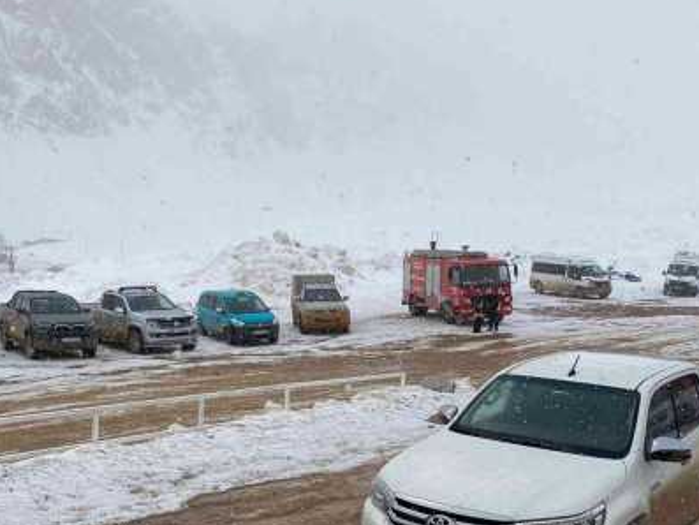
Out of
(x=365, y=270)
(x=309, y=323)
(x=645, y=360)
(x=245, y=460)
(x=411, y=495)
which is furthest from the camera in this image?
(x=365, y=270)

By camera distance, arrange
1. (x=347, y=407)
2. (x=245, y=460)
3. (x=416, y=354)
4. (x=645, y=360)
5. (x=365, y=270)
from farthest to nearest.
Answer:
(x=365, y=270) > (x=416, y=354) > (x=347, y=407) > (x=245, y=460) > (x=645, y=360)

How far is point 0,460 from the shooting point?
34.8ft

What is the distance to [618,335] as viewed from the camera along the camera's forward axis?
28746 mm

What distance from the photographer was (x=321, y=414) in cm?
1350

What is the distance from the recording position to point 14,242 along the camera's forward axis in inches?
2864

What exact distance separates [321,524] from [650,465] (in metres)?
3.70

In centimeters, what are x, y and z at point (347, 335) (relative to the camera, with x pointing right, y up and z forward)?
(-4, -237, 2964)

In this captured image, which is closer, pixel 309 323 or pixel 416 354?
pixel 416 354

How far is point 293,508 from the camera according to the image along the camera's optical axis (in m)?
9.53

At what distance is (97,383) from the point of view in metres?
19.9

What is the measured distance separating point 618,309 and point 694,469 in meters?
34.3

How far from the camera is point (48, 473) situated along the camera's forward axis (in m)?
10.3

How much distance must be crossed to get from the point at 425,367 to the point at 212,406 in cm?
729

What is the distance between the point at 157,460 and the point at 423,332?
65.0 feet

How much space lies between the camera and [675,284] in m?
50.1

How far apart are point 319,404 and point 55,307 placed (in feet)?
43.5

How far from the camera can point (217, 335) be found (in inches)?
1114

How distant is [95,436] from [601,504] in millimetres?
7566

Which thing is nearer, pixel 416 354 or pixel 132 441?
pixel 132 441

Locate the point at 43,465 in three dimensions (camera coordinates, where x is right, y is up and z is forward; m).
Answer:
(-3.38, -2.26, 10.40)

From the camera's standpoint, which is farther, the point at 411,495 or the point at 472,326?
the point at 472,326

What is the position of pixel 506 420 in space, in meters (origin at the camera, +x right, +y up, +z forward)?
(1.23, -1.24, 7.09)
